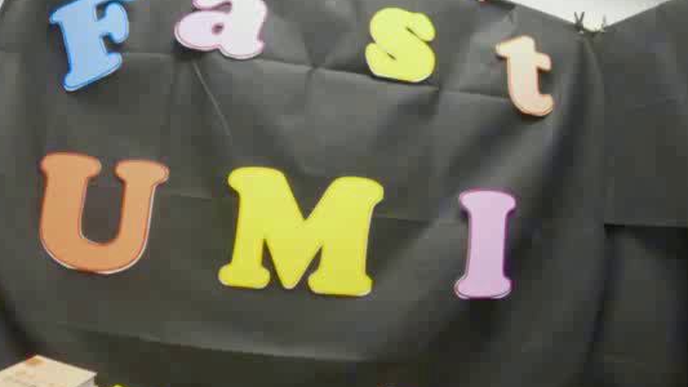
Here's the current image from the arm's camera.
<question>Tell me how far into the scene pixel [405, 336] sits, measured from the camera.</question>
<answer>The camera is separated from pixel [405, 336] by 0.942 m.</answer>
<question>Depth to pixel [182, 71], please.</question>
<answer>From where the picture was taken, pixel [182, 71] is about 0.943 m away.</answer>
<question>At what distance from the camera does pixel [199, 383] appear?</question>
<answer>The distance from the camera to pixel [199, 383] is 0.823 m.</answer>
